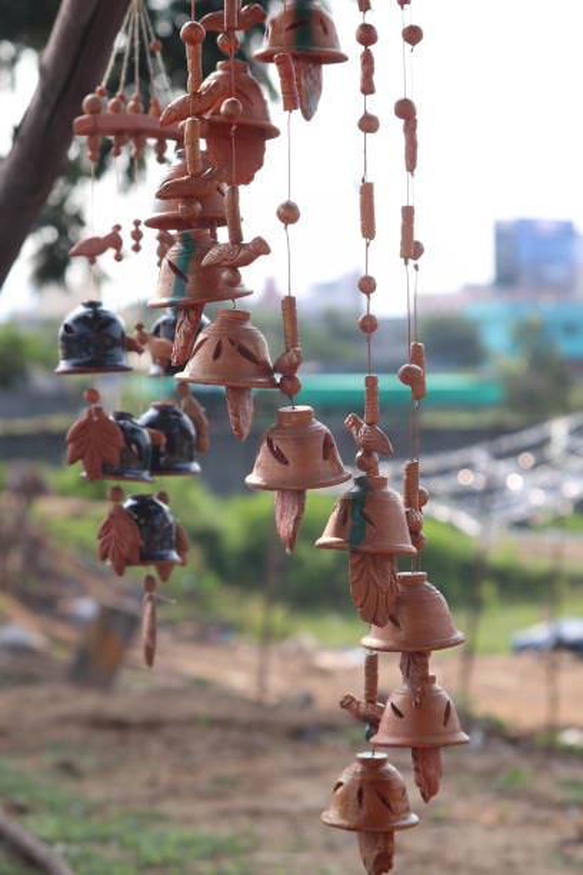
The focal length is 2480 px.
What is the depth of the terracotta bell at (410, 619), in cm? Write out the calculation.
Opposite edges: (361, 639), (464, 639)
Real span ≈ 7.1 cm
Span in the image = 464 − 361 = 103 px
Distance from the camera = focal length × real span ÷ span in the image = 2480 × 7.1 ÷ 103 = 171.0 cm
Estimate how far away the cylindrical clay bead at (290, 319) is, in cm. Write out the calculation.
Opposite edges: (288, 295), (292, 349)
Real span ≈ 3.6 cm
Span in the image = √((292 − 288)² + (349 − 295)²) = 54 px
Distance from the camera = focal length × real span ÷ span in the image = 2480 × 3.6 ÷ 54 = 165.3 cm
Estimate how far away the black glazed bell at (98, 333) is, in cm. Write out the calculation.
Opposite edges: (58, 337), (126, 337)
Real span ≈ 5.7 cm
Span in the image = 126 − 58 = 68 px
Distance from the camera = focal length × real span ÷ span in the image = 2480 × 5.7 ÷ 68 = 207.9 cm
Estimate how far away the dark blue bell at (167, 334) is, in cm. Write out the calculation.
Opposite edges: (203, 314), (168, 376)
Real span ≈ 6.2 cm
Span in the image = √((203 − 168)² + (376 − 314)²) = 71 px
Distance from the camera = focal length × real span ÷ span in the image = 2480 × 6.2 ÷ 71 = 216.6 cm
